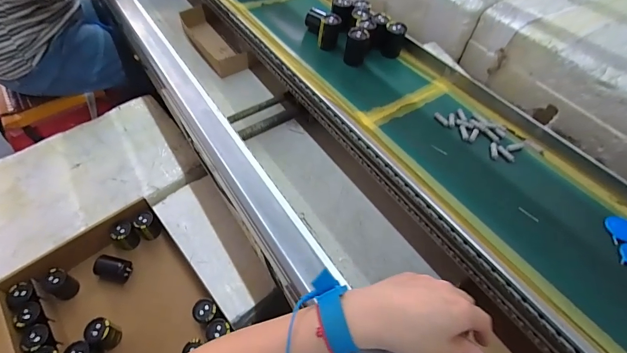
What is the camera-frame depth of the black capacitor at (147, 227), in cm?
61.7
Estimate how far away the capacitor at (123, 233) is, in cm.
60.4
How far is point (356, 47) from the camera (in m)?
0.566
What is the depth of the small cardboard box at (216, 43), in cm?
79.6
